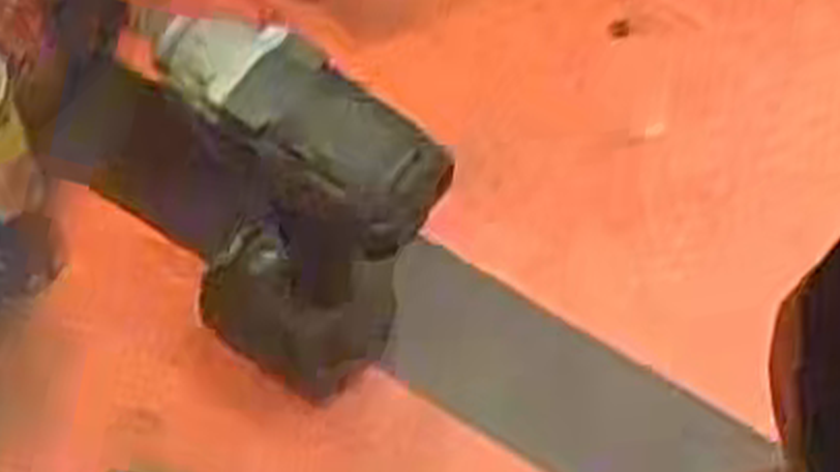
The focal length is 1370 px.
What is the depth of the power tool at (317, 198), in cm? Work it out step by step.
Opposite edges: (300, 36), (300, 394)
Physical size across the line of sight ~ 20.7 cm
Size in the image = 394 - 36 = 358 px
Distance from the camera = focal length * physical size / size in the image = 1370 * 20.7 / 358 = 79.2 cm
